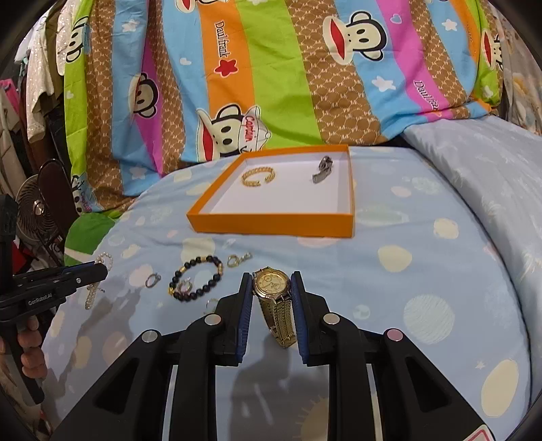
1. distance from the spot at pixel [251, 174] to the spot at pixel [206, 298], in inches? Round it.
10 in
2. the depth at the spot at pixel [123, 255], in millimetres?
Around 292 mm.
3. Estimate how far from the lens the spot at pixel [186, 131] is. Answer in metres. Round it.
Somewhere near 0.56 m.
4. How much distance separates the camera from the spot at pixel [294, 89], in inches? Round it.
Roughly 18 in from the viewpoint.
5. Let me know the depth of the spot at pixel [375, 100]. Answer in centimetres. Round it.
Close to 40 cm.
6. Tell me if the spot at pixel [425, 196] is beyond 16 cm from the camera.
Yes.
